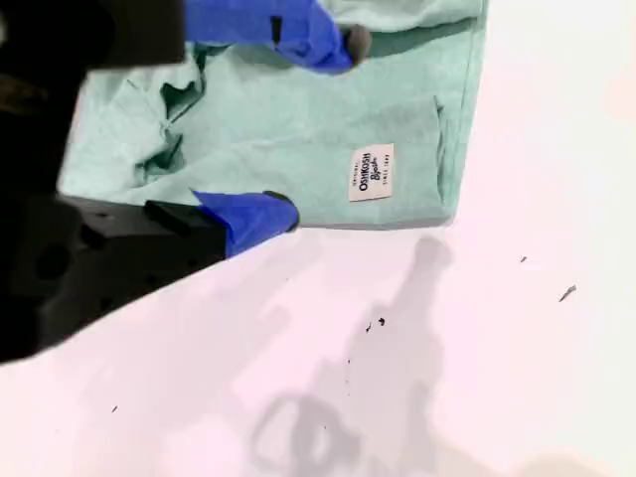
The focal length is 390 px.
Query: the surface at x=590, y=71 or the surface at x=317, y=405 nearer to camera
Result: surface at x=590, y=71
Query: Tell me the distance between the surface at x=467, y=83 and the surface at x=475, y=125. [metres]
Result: 0.016
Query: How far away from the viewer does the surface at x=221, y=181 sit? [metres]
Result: 0.193
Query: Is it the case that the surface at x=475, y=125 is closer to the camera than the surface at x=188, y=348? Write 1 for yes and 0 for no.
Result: 1
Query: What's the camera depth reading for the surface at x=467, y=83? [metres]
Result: 0.140
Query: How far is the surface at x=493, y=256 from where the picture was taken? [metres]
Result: 0.133
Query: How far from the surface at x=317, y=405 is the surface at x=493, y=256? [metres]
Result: 0.099
